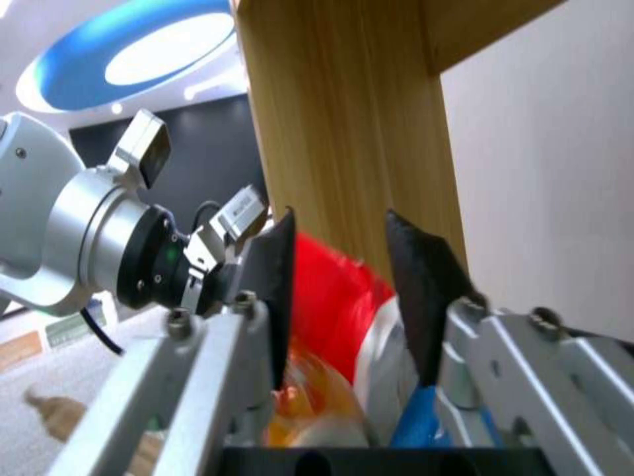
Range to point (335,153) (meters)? about 0.565 meters
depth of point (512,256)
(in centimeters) about 88.0 centimeters
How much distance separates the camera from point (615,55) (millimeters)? about 603 millimeters
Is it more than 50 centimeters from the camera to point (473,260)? yes
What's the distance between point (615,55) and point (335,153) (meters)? about 0.552 meters
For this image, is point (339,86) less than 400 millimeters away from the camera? no
